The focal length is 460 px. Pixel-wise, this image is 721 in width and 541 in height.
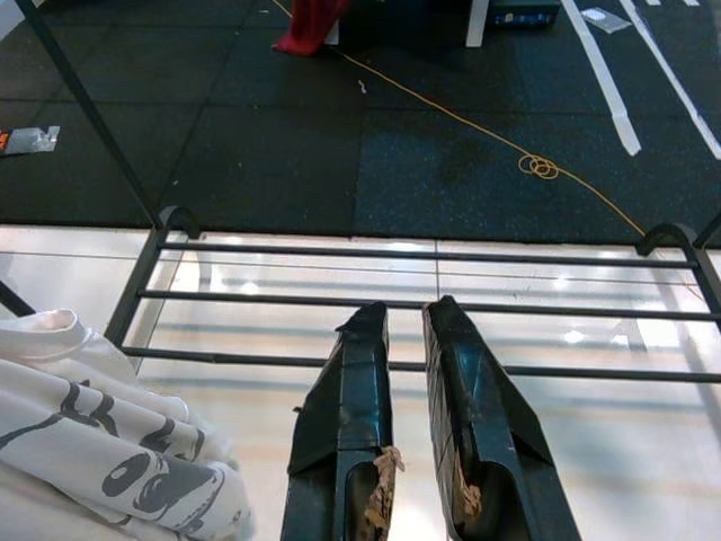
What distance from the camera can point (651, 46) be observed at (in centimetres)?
136.4

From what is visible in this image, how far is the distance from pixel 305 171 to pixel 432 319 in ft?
3.380

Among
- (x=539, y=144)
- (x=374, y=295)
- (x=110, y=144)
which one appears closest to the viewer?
(x=110, y=144)

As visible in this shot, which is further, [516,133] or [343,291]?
[516,133]

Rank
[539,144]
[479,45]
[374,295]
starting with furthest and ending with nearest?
[479,45]
[539,144]
[374,295]

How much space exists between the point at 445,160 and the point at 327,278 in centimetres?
42.7

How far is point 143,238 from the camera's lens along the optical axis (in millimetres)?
992

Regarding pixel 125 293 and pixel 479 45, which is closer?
pixel 125 293

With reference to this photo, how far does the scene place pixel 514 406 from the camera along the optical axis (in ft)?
0.233

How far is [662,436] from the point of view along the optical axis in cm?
72.6

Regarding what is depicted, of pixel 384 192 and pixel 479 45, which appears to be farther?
pixel 479 45

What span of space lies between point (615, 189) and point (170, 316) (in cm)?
99.7

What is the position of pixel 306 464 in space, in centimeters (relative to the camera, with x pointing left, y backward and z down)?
(0.8, -6.5, 2.9)

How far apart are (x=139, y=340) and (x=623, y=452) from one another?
85.3 cm

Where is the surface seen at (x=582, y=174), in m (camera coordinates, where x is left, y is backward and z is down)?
(-0.519, -1.056, -0.215)

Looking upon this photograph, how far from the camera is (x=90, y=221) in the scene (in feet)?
3.311

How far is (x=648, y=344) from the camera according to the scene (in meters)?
0.822

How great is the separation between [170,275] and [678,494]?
0.959 metres

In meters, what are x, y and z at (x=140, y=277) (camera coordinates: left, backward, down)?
(0.377, -0.769, 0.020)

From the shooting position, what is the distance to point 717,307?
0.731 metres

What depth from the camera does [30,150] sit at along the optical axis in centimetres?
113.7

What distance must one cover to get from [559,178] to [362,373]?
1101 millimetres

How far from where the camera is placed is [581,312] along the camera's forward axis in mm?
715
